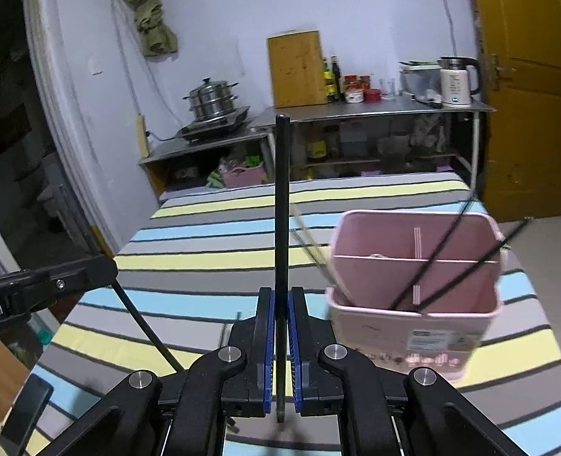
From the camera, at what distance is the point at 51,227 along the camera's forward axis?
2439mm

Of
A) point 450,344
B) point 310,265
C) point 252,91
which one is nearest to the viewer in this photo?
point 450,344

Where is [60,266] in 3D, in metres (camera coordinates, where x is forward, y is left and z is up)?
(0.124, 0.122, -0.022)

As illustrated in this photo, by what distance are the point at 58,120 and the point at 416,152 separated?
6.080 feet

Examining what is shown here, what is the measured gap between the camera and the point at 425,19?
3.762 feet

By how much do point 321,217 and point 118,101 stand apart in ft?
4.32

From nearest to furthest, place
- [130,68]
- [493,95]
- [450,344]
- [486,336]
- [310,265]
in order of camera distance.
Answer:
[450,344], [486,336], [310,265], [493,95], [130,68]

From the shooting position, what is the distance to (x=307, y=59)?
1.38 m

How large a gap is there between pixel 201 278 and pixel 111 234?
3.769ft

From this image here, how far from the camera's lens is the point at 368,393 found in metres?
0.06

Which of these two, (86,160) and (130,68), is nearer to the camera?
(86,160)

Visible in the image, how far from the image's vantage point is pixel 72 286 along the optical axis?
0.407ft

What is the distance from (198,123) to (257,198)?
0.92m

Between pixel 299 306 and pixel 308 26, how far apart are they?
1680 mm

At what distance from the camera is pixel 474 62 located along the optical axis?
901mm

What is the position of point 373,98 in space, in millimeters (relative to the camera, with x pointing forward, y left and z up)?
(1359, -494, 678)

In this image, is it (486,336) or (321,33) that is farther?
(321,33)

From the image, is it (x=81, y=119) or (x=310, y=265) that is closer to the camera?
(x=310, y=265)

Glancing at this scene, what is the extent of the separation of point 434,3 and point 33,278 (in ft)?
6.21

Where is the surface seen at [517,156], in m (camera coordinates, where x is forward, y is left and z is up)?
(1.137, -1.288, 0.381)

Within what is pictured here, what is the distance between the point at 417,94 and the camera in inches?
49.61

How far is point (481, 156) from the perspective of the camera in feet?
4.05

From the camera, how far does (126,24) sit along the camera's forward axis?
3.899ft
